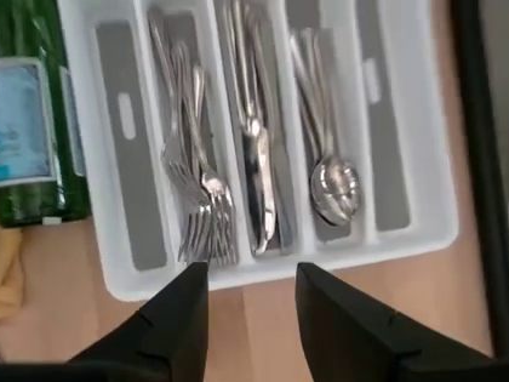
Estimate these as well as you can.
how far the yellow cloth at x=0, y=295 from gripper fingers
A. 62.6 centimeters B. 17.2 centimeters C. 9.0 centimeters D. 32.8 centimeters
D
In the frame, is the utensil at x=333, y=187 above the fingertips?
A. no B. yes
B
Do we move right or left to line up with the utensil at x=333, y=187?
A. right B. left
A
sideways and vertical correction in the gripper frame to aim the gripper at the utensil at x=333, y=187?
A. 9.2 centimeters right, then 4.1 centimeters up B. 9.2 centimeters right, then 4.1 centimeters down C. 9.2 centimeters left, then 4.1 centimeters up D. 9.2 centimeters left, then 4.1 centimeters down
B
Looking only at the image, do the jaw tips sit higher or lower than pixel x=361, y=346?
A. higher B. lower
A
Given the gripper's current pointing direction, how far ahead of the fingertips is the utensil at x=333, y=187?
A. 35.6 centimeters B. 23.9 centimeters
B
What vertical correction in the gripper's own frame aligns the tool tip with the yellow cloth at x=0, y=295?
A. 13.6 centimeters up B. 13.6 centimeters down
B
